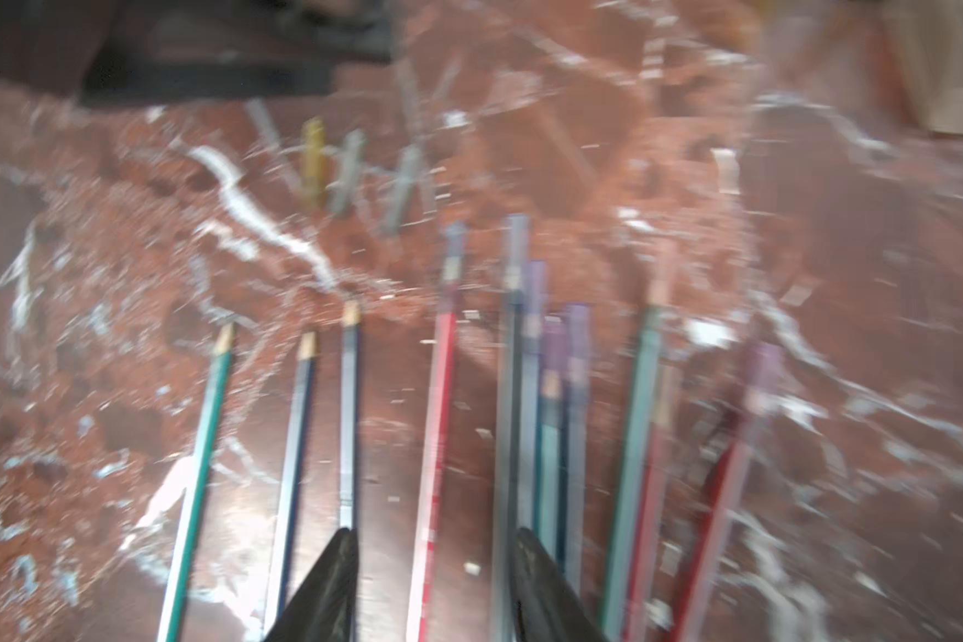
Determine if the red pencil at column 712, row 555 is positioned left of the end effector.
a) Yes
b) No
b)
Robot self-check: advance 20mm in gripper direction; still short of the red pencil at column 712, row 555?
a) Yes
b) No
a)
